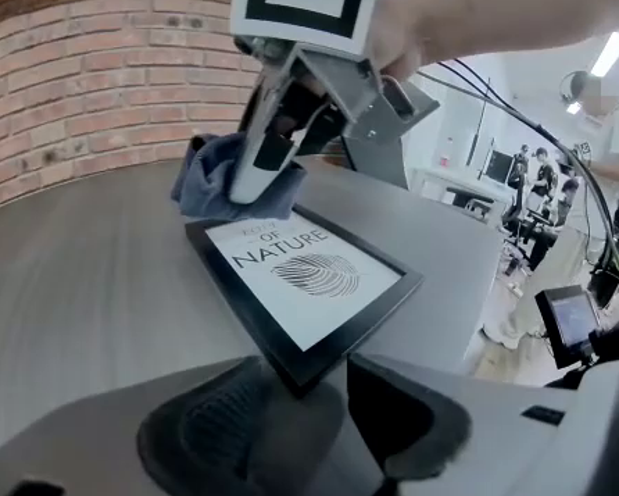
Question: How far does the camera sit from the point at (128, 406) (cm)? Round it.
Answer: 7

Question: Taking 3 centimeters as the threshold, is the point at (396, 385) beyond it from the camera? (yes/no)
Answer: yes

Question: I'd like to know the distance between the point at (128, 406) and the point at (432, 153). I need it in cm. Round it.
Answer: 169

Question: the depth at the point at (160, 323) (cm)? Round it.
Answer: 12

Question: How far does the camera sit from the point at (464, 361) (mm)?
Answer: 120

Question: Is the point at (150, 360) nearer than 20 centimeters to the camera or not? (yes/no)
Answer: yes

